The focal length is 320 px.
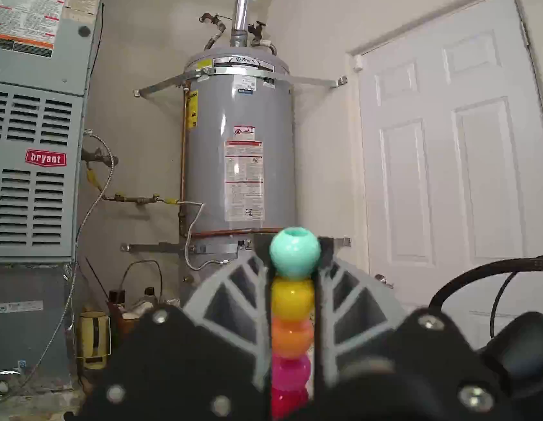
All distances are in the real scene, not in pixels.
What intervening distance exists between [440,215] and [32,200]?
143.6 centimetres

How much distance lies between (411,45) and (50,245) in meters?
1.612

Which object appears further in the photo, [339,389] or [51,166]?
[51,166]

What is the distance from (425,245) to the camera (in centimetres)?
128.7

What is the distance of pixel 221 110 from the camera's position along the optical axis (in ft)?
4.917

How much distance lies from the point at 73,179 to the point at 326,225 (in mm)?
1175

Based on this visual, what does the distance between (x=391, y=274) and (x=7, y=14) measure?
1.756 m

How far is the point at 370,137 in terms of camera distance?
1.491 m

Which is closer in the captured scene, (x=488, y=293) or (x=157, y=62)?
(x=488, y=293)

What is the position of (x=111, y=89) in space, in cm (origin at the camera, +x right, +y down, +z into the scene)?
(-91.0, -66.6, 168.1)

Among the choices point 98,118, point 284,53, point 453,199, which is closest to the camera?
point 453,199

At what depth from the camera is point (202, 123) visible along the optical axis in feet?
5.001

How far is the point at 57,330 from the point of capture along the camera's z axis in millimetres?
1023

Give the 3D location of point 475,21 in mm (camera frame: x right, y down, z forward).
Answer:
(830, -758, 1059)

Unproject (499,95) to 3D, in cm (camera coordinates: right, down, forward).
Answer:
(85.8, -42.1, 101.6)

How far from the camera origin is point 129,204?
172.2 cm

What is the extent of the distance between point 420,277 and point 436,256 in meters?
0.117

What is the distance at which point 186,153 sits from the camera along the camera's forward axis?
5.116 feet

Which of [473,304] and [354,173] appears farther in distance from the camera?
[354,173]

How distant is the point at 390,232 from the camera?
1416 mm

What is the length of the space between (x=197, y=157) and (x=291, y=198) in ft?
1.740

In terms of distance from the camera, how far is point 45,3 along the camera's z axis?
0.854 metres

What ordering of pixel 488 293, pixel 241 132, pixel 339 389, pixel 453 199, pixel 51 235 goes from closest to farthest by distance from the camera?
pixel 339 389 → pixel 51 235 → pixel 488 293 → pixel 453 199 → pixel 241 132
